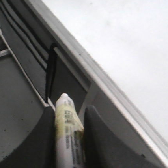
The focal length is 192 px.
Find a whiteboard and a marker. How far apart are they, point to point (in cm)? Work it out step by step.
Whiteboard: pixel (131, 38), depth ≈ 26.0 cm
Marker: pixel (67, 126), depth ≈ 9.8 cm
Difference in the image plane ≈ 11.0 cm
Depth difference = 26.0 − 9.8 = 16.2 cm
Straight-line distance = √(difference in the image plane² + depth difference²) = √(11.0² + 16.2²) = 19.6 cm
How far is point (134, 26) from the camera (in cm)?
26.0
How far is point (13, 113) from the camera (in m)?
1.12
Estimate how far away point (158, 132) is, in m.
0.23
